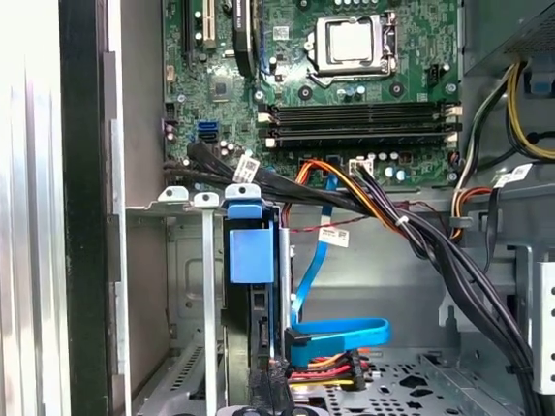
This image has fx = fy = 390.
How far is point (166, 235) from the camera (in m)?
0.34
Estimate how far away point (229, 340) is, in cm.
19.3
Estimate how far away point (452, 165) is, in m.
0.31
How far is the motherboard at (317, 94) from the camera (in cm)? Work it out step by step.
True size ≈ 24.3 cm
Opposite edges: (165, 94), (458, 94)
Apparent size = 458 - 165 = 293 px
Depth = focal length × true size / apparent size = 390 × 24.3 / 293 = 32.3 cm
